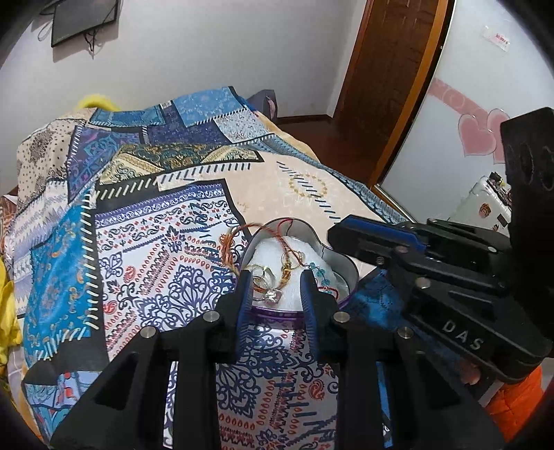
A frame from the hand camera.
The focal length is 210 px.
3D dist the point at <355, 202> to the point at <373, 174>	106.2 centimeters
distance camera to the point at <223, 139>	50.3 centimeters
the point at <177, 176> distance to camera	23.7 centimeters
the point at <355, 202> depth	27.8 centimeters
farther item, the point at <221, 388> vs the point at <390, 144>	The point at <390, 144>
